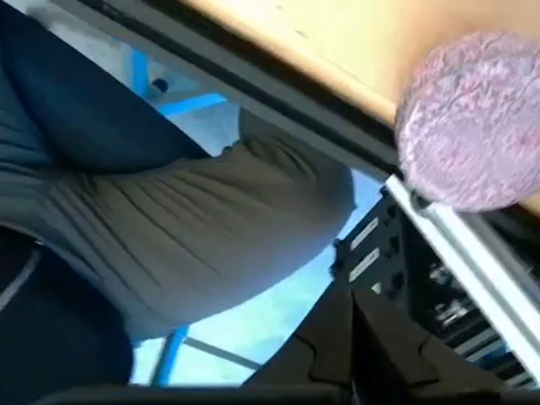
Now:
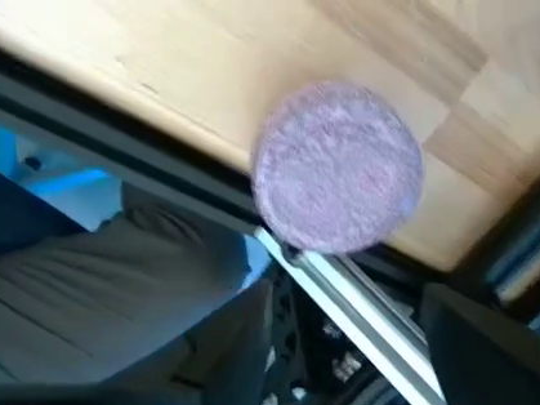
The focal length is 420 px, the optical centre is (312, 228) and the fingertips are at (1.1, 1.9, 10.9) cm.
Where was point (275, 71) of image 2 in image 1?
[430, 19]
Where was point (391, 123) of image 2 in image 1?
out of view
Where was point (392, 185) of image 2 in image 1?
out of view
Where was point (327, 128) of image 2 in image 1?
[485, 87]
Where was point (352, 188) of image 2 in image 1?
[498, 150]
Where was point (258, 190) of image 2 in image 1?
[402, 143]
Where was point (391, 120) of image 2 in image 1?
out of view
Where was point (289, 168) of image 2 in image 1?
[437, 125]
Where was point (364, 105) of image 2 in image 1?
[528, 62]
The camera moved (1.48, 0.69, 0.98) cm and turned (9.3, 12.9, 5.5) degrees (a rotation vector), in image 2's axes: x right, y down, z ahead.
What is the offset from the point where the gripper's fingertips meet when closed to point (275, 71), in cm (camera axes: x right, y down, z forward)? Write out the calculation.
In image 1: (430, 19)
Lens distortion: small
Without the rotation = (430, 19) rotated by (-9.3, -12.9, -5.5) degrees = (313, 98)
Parallax in x = 313 - 275 = 38 px
Pixels from centre = 313 - 312 = 1 px
Depth = (focal length * move right - pixels from centre * move ahead) / parallax = (420 * 1.48 - 1 * 0.98) / 38 = (621.6 - 0.98) / 38 = 620.62 / 38 = 16.3 cm
Right of the camera = (x - centre x) * depth / focal length = (275 - 312) * 16.3 / 420 = -1.4 cm
Down from the camera = (y - centre y) * depth / focal length = (71 - 228) * 16.3 / 420 = -6.1 cm
Offset = (right, down, depth) - fingertips = (-1.4, -6.1, 16.3) - (1.1, 1.9, 10.9) = (-2.5, -8.0, 5.4) cm
Between the fingers? no
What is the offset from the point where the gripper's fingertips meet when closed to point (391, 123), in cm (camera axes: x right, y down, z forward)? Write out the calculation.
In image 1: out of view, so can't triangulate
Depth ≈ 14.3 cm
Right of the camera = (x - centre x) * depth / focal length = (391 - 312) * 14.3 / 420 = 2.7 cm
Down from the camera = (y - centre y) * depth / focal length = (123 - 228) * 14.3 / 420 = -3.6 cm
Offset = (right, down, depth) - fingertips = (2.7, -3.6, 14.3) - (1.1, 1.9, 10.9) = (1.6, -5.5, 3.4) cm
Between the fingers? no
